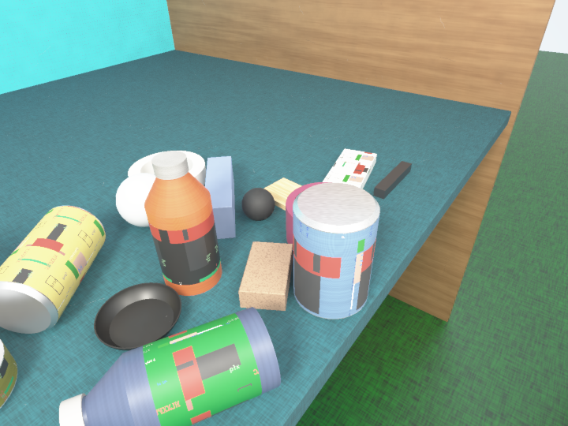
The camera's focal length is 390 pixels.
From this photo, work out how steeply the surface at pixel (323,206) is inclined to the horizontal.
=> Approximately 0°.
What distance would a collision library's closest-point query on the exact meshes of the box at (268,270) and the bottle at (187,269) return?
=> Approximately 3.0 cm.
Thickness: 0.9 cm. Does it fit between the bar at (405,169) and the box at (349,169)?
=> Yes.
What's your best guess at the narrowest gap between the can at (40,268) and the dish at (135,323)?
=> Approximately 3.0 cm.
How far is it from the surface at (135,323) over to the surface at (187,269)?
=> Approximately 6.8 cm.
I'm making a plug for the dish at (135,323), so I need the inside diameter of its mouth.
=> Approximately 7.5 cm.
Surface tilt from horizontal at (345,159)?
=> Approximately 0°.
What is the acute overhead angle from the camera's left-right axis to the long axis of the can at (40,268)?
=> Approximately 90°.
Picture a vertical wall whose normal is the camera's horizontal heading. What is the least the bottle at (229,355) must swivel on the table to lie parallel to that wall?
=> Approximately 25°.
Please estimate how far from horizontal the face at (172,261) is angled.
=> Approximately 90°.
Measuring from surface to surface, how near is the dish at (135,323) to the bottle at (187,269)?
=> Approximately 0.5 cm.
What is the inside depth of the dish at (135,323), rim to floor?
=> Approximately 1.3 cm.
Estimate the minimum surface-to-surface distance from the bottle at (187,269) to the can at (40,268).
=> Approximately 7.2 cm.
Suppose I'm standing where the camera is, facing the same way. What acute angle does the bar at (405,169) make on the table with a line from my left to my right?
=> Approximately 53°.
